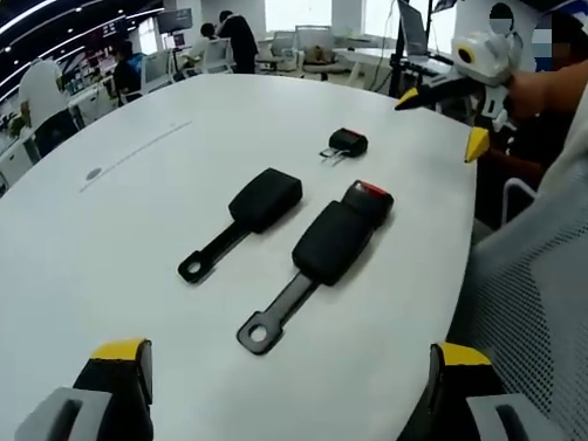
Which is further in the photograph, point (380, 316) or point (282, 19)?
point (282, 19)

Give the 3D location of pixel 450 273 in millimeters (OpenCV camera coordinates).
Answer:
(154, 51, 205)

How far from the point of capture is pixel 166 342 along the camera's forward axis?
15.7 cm

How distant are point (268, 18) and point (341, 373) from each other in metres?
4.903

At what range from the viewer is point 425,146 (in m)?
0.384

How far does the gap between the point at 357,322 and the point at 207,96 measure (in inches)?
25.87

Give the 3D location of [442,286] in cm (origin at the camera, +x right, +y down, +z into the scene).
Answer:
(13.8, 6.0, 19.6)

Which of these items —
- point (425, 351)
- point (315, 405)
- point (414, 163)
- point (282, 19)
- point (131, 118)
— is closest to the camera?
point (315, 405)

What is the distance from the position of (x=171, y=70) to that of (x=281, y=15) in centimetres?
275.5

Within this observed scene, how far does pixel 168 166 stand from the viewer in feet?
1.092

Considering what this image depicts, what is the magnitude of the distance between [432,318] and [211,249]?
0.207m

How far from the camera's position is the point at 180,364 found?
0.145 meters

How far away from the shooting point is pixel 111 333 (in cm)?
15.3

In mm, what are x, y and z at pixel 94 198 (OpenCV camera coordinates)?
(-302, -35, 286)

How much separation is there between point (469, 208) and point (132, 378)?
0.365 meters

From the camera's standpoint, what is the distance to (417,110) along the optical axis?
52.5 cm

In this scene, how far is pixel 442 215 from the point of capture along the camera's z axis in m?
0.261

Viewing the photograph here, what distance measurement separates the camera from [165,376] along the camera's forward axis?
13.7 cm

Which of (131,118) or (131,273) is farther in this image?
(131,118)

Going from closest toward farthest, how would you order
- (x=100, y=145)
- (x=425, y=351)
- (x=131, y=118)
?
1. (x=425, y=351)
2. (x=100, y=145)
3. (x=131, y=118)

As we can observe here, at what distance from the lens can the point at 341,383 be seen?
0.143m

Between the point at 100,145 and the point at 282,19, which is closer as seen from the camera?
the point at 100,145

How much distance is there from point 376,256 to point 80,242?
34.3 cm
